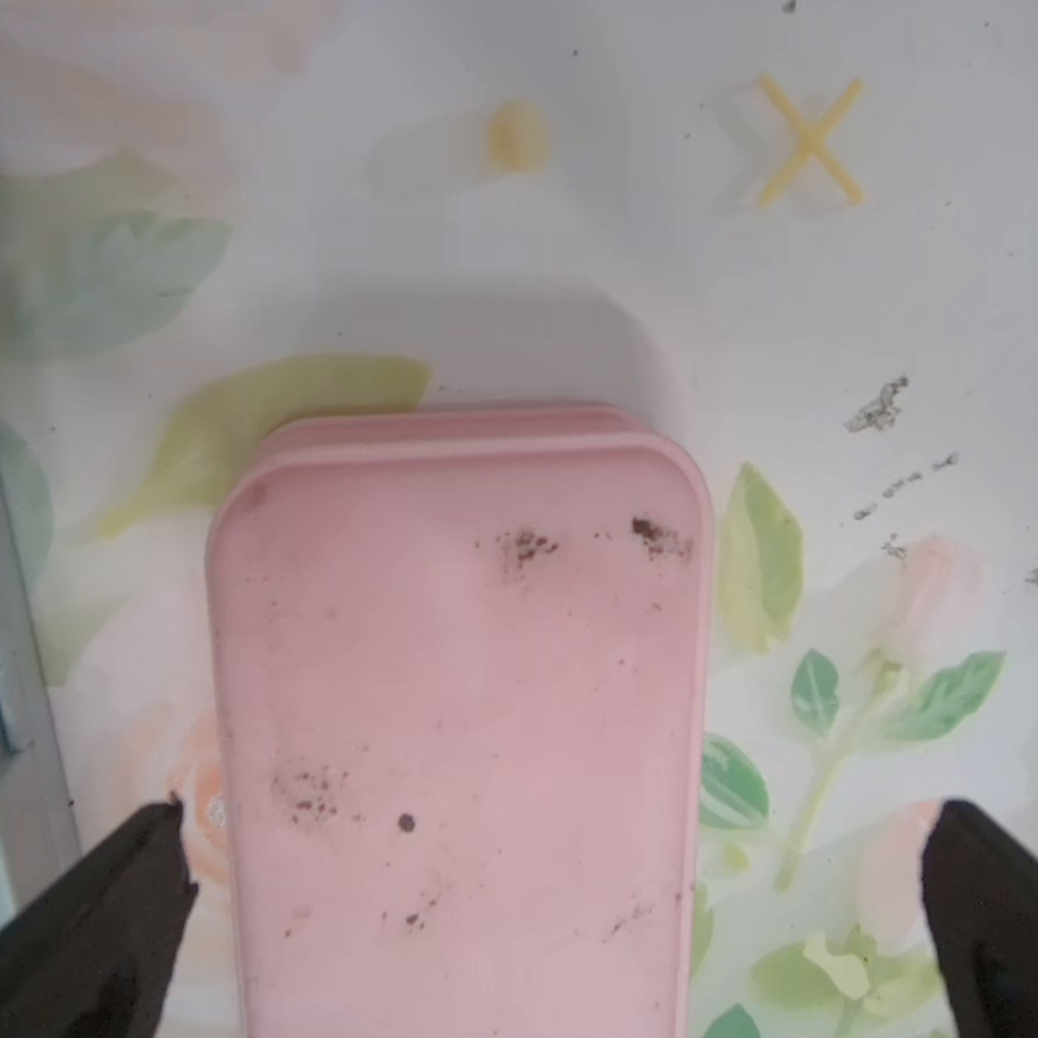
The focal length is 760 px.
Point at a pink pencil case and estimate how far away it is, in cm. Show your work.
Pixel: (455, 564)
Opposite edges: (225, 764), (699, 764)
Apparent size = 699 - 225 = 474 px
True size: about 8.4 cm
Depth = focal length * true size / apparent size = 760 * 8.4 / 474 = 13.5 cm
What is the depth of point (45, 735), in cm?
14.1
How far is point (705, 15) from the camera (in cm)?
14.8
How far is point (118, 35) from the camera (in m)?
0.12
